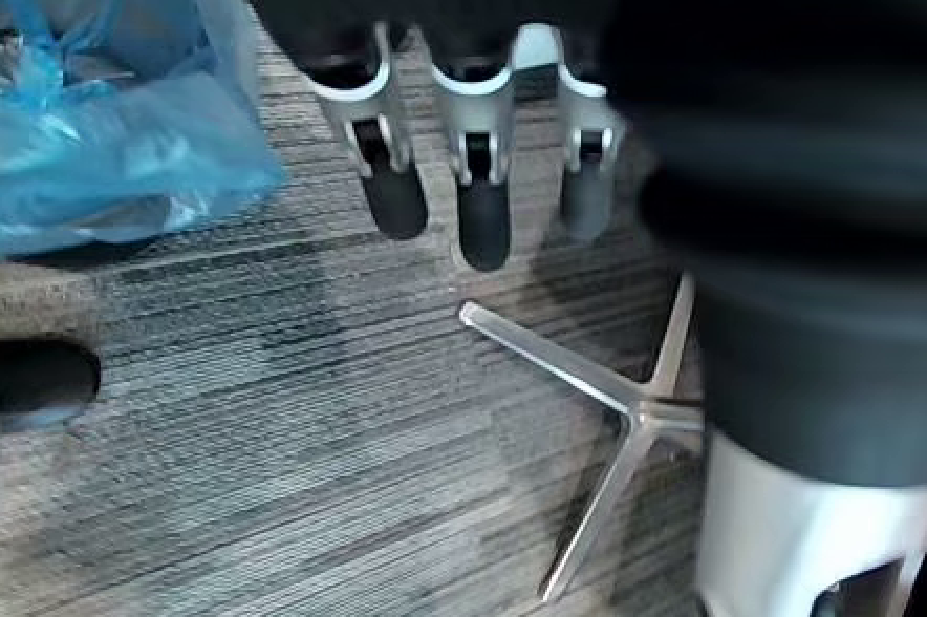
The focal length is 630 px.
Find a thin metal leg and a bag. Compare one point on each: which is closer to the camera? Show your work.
Thin metal leg: pixel (638, 441), depth ~ 69.6 cm
Bag: pixel (59, 34), depth ~ 39.0 cm
Compare the depths: 39.0 < 69.6
Closer: bag
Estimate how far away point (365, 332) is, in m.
0.62
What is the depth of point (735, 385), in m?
0.07
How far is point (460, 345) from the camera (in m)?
0.67
